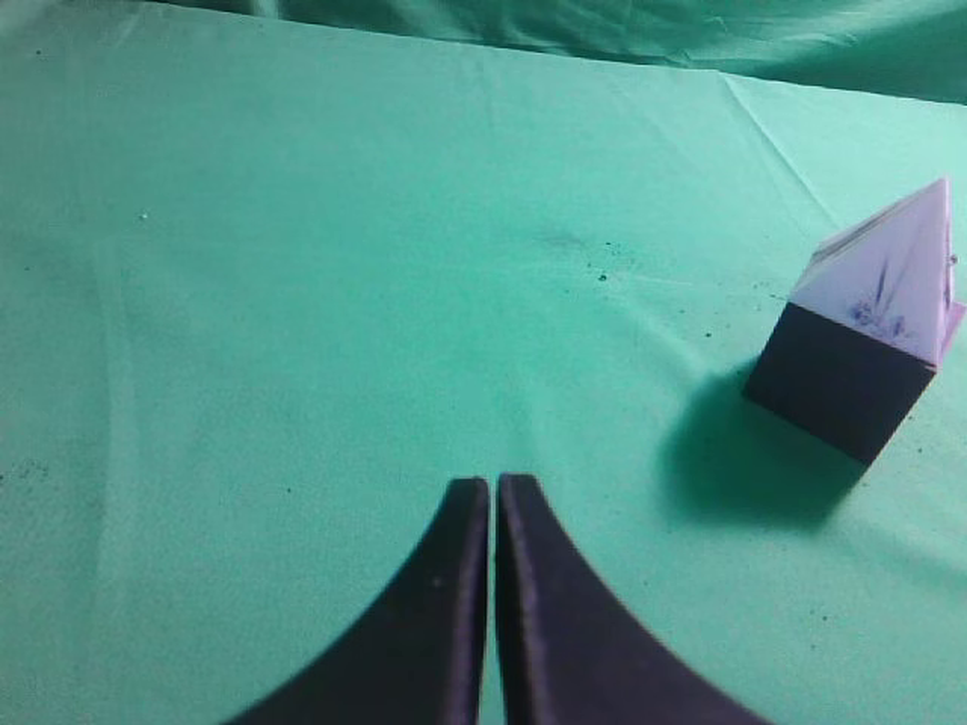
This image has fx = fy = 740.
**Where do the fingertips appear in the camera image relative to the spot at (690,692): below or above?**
above

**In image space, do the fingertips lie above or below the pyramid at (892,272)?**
below

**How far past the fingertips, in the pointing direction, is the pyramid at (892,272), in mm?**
201 millimetres

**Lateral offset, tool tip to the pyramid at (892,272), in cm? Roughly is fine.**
17 centimetres to the right

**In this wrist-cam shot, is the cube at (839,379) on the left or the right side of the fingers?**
right

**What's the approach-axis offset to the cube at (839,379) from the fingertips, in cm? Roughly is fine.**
19 centimetres

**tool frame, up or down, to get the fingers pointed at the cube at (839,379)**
down

